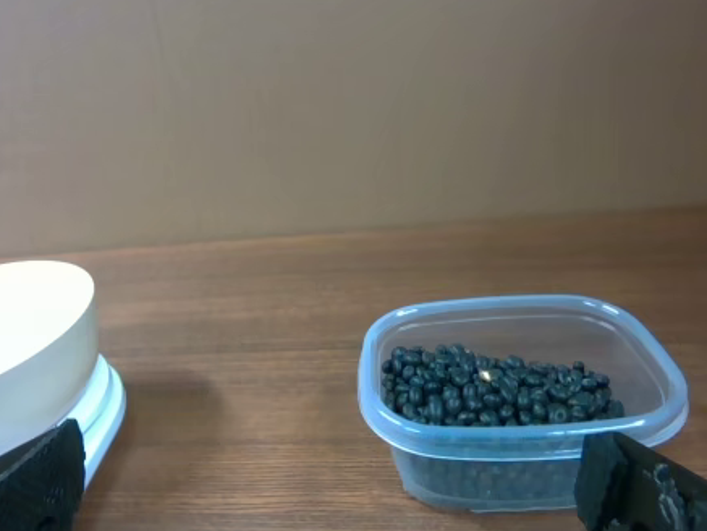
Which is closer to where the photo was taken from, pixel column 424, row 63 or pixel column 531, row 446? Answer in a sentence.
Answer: Pixel column 531, row 446 is closer to the camera.
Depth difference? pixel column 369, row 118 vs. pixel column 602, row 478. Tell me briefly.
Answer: 47.9 cm farther.
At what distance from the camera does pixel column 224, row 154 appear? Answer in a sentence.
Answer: Its depth is about 59.6 cm.
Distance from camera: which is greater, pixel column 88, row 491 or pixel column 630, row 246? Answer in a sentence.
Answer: That's pixel column 630, row 246.
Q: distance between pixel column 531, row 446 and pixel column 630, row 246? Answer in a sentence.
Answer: I get 37.3 cm.
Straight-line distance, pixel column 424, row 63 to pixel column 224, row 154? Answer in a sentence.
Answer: They're about 24.2 cm apart.
